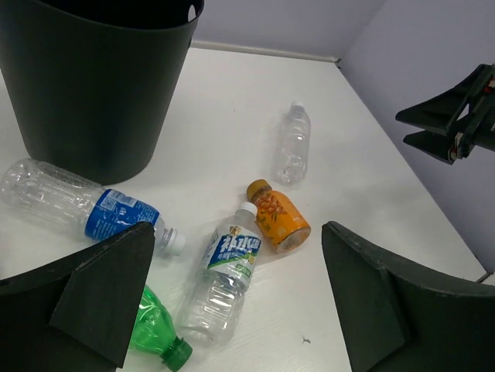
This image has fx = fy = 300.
Question: When swapping the orange bottle located at (279, 218) and the green bottle located at (153, 336), which object travels toward the right of the frame: the green bottle located at (153, 336) or the orange bottle located at (279, 218)?
A) the orange bottle B) the green bottle
Answer: B)

Question: Going by the picture, should the green bottle located at (153, 336) be shifted right or left to make it more off-centre?
A) left B) right
Answer: A)

Question: Suppose the picture were reflected as in a mirror. Where would the orange bottle located at (279, 218) sit relative to the gripper, left or right?
A) left B) right
Answer: A)

